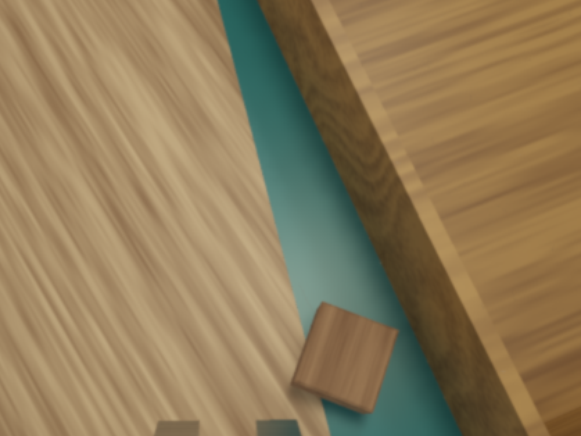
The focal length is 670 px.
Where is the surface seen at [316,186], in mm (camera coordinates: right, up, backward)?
(10, 12, -266)

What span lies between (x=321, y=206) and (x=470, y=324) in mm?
85

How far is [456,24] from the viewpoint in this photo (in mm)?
290

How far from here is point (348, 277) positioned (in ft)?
0.839

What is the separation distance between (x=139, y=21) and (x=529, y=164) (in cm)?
17.2

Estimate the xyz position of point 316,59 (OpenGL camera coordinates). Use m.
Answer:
(0.009, 0.057, -0.243)

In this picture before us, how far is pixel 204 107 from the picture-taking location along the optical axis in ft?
0.894

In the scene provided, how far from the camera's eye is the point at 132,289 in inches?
9.74

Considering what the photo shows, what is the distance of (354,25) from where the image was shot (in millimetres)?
286

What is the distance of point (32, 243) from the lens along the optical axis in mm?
249

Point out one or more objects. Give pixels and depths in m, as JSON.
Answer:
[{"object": "bin", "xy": [504, 139], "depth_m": 0.275}, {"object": "block", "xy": [344, 358], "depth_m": 0.228}]

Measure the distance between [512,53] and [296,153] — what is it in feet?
0.335

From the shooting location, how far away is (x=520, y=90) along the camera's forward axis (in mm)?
283

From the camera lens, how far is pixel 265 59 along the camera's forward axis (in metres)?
0.281
